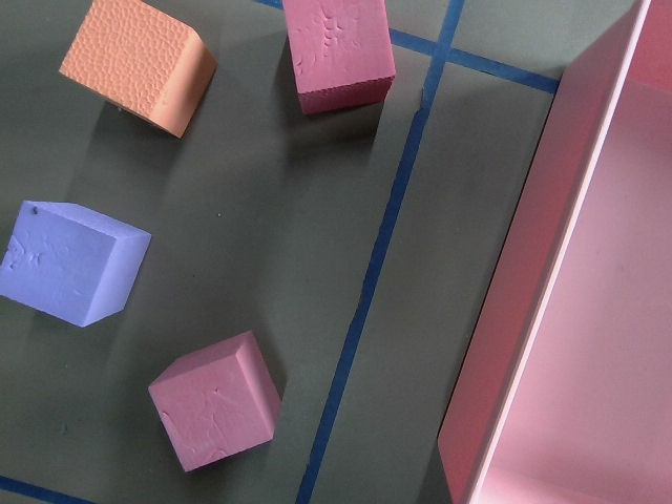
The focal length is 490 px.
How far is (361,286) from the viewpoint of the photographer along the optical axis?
0.355m

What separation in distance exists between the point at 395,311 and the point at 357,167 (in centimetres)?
10.8

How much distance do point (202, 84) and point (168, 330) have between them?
0.176 m

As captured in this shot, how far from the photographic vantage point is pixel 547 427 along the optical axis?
36.1cm

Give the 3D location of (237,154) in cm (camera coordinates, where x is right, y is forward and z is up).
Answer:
(-7.1, 34.8, 6.9)

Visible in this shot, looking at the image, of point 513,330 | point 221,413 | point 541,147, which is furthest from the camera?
point 541,147

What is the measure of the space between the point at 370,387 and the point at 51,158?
28.4cm

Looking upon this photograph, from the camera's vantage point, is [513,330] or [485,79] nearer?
[513,330]

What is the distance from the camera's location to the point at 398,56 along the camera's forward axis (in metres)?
0.345

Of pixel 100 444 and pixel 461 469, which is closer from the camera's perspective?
pixel 461 469

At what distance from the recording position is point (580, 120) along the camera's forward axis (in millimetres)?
284

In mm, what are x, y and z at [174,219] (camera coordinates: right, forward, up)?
(-117, 350, 22)

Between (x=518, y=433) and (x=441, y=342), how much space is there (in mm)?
89

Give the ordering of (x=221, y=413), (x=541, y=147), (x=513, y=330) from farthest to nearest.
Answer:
(x=541, y=147) → (x=221, y=413) → (x=513, y=330)

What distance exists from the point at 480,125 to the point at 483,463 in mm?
224

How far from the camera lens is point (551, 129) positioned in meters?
0.331

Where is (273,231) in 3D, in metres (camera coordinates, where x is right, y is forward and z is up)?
(-0.046, 0.352, 0.014)

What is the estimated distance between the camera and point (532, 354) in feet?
1.173

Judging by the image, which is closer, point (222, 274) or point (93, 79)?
point (93, 79)

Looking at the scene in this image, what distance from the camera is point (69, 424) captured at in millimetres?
358

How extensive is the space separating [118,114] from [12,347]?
18.6 centimetres

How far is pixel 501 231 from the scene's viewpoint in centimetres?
35.4

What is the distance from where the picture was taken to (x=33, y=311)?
35.3 centimetres
